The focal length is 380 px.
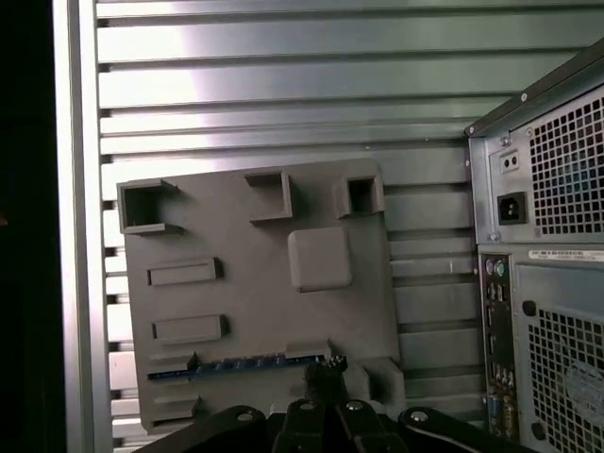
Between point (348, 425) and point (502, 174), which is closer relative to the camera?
point (348, 425)

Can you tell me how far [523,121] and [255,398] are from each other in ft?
0.965

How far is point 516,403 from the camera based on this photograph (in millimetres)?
268

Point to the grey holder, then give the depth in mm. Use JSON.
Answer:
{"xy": [250, 312], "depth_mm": 309}

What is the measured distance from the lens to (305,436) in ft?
0.295

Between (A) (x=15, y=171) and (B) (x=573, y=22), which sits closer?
(B) (x=573, y=22)

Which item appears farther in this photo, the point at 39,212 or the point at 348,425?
the point at 39,212

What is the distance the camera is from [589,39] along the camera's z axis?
336 mm

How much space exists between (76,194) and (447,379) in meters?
0.353

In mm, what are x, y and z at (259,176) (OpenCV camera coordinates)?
(-31, -41, 279)

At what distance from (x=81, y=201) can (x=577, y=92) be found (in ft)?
1.193

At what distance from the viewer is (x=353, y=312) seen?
312mm

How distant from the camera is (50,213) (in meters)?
1.083

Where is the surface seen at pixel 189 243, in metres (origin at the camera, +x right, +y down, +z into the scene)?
(-0.092, 0.009, 0.309)

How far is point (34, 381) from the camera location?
41.38 inches

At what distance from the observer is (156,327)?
0.976 ft

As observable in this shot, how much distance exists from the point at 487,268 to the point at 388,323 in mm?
92

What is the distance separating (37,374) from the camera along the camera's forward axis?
1.053 m
